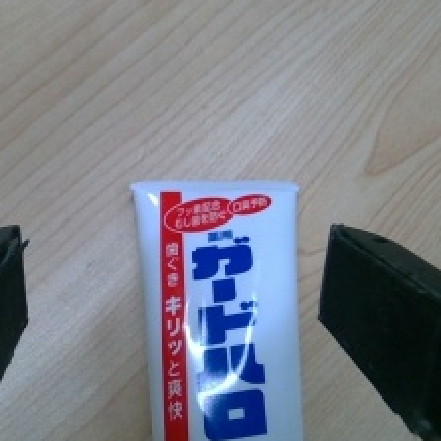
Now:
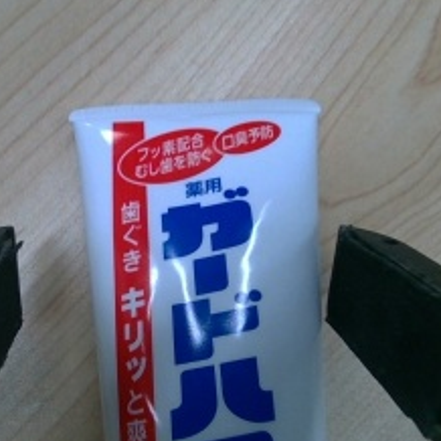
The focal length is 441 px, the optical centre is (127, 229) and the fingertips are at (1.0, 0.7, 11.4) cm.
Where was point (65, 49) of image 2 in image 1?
[127, 142]
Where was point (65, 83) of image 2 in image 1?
[126, 164]
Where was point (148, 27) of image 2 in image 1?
[184, 130]
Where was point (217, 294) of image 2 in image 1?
[228, 303]
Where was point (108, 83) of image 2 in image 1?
[155, 166]
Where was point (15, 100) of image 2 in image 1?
[90, 174]
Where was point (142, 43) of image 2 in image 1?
[179, 140]
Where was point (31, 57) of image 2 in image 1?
[103, 146]
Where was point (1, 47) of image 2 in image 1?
[82, 139]
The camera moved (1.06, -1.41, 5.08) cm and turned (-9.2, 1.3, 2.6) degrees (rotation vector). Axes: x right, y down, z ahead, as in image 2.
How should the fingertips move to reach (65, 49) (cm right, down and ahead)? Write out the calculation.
Match in image 1: (127, 142)
Lens distortion: small
With the camera's turn undone = (127, 142) rotated by (9.2, -1.3, -2.6) degrees = (111, 66)
Disparity in x = 111 − 65 = 46 px
Pixels from centre = 111 − 127 = -16 px
Depth = (focal length × move right − pixels from centre × move ahead) ÷ disparity = (441 × 1.06 − (-16) × 5.08) ÷ 46 = (467.46 − (-81.28)) ÷ 46 = 548.74 ÷ 46 = 11.9 cm
Right of the camera = (x − centre x) × depth ÷ focal length = (65 − 127) × 11.9 ÷ 441 = -1.7 cm
Down from the camera = (y − centre y) × depth ÷ focal length = (49 − 229) × 11.9 ÷ 441 = -4.9 cm
From the fingertips = (right, down, depth) − fingertips = (-1.7, -4.9, 11.9) − (1.0, 0.7, 11.4) = (-2.7, -5.6, 0.5) cm
Is that point where the fingertips would close? no
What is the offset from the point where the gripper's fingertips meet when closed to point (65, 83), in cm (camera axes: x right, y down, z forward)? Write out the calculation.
Match in image 1: (126, 164)
Lens distortion: small
With the camera's turn undone = (126, 164) rotated by (9.2, -1.3, -2.6) degrees = (111, 90)
Disparity in x = 111 − 65 = 46 px
Pixels from centre = 111 − 127 = -16 px
Depth = (focal length × move right − pixels from centre × move ahead) ÷ disparity = (441 × 1.06 − (-16) × 5.08) ÷ 46 = (467.46 − (-81.28)) ÷ 46 = 548.74 ÷ 46 = 11.9 cm
Right of the camera = (x − centre x) × depth ÷ focal length = (65 − 127) × 11.9 ÷ 441 = -1.7 cm
Down from the camera = (y − centre y) × depth ÷ focal length = (83 − 229) × 11.9 ÷ 441 = -3.9 cm
From the fingertips = (right, down, depth) − fingertips = (-1.7, -3.9, 11.9) − (1.0, 0.7, 11.4) = (-2.7, -4.6, 0.5) cm
Is that point where the fingertips would close? no
